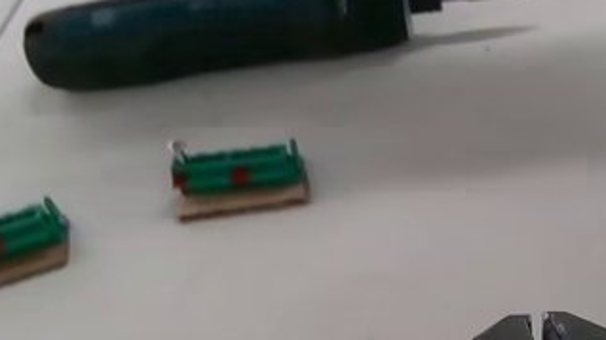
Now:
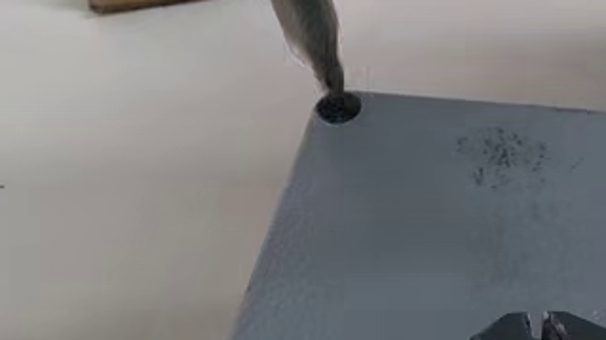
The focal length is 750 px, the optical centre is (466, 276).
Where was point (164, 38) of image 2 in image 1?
[9, 317]
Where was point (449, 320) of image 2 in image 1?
out of view
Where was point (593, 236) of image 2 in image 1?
out of view
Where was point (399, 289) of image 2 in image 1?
out of view
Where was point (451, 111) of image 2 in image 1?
out of view
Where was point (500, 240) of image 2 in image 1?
out of view
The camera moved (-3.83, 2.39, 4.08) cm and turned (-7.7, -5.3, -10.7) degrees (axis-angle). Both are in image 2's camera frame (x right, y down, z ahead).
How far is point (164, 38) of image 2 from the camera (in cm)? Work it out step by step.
Same point in image 1: (9, 317)
Lens distortion: too large to triangulate
Depth by eye ≈ 22.2 cm
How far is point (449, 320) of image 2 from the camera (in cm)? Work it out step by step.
Same point in image 1: out of view, so can't triangulate
Depth by eye ≈ 10.4 cm
